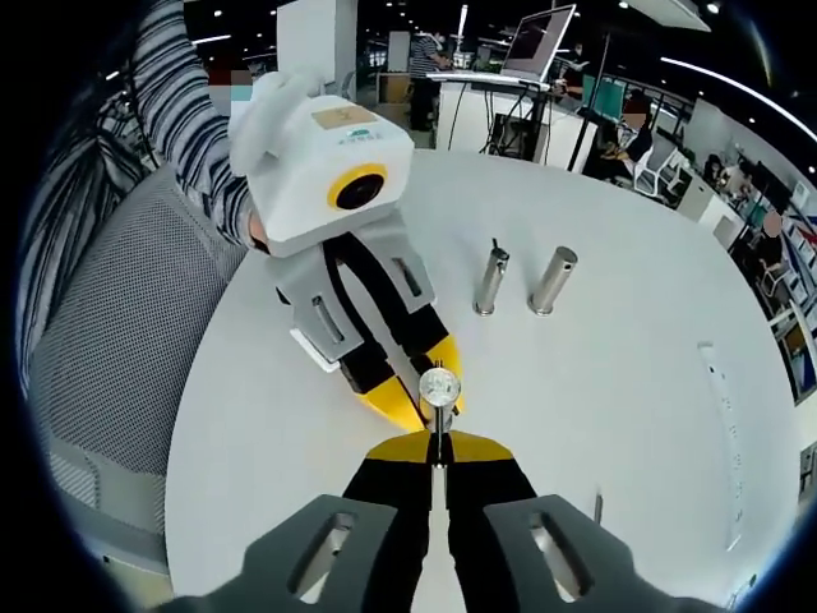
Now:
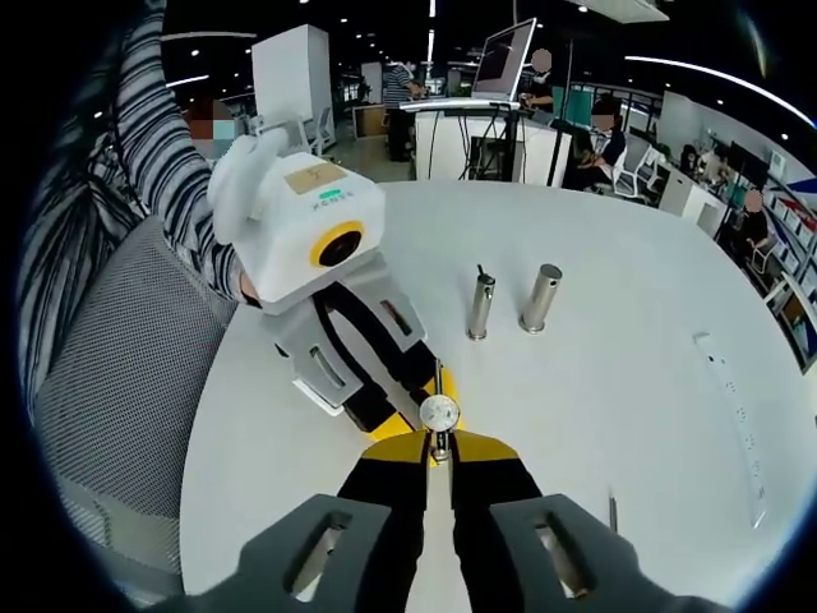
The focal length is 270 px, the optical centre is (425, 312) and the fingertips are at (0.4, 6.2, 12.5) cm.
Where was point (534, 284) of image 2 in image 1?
[548, 265]
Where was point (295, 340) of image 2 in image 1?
[298, 286]
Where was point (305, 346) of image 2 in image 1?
[308, 294]
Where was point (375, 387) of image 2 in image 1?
[376, 346]
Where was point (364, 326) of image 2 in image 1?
[372, 282]
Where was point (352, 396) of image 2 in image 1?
[351, 352]
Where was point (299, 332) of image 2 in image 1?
[304, 279]
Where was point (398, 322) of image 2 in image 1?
[409, 282]
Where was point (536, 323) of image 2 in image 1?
[545, 306]
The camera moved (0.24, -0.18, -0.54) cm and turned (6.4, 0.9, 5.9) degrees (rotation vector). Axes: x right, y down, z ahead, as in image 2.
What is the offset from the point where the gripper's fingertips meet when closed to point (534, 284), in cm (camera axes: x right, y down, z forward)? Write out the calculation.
Same point in image 1: (548, 265)
Lens distortion: small
Without the rotation = (548, 265) rotated by (-6.4, -0.9, -5.9) degrees = (537, 284)
Disparity in x = 537 - 534 = 3 px, too small to triangulate
Depth ≈ 21.4 cm
Right of the camera ≈ 9.2 cm
Down from the camera ≈ -2.3 cm
From the fingertips = (right, down, depth) - fingertips = (9.2, -2.3, 21.4) - (0.4, 6.2, 12.5) = (8.8, -8.5, 8.9) cm
Between the fingers? no
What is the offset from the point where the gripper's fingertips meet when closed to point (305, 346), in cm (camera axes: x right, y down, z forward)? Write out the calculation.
Same point in image 1: (308, 294)
Lens distortion: small
Without the rotation = (308, 294) rotated by (-6.4, -0.9, -5.9) degrees = (303, 337)
Disparity in y = 337 - 346 = -9 px, too small to triangulate
Depth ≈ 13.4 cm
Right of the camera ≈ -6.4 cm
Down from the camera ≈ 1.8 cm
From the fingertips = (right, down, depth) - fingertips = (-6.4, 1.8, 13.4) - (0.4, 6.2, 12.5) = (-6.8, -4.4, 0.9) cm
Between the fingers? no
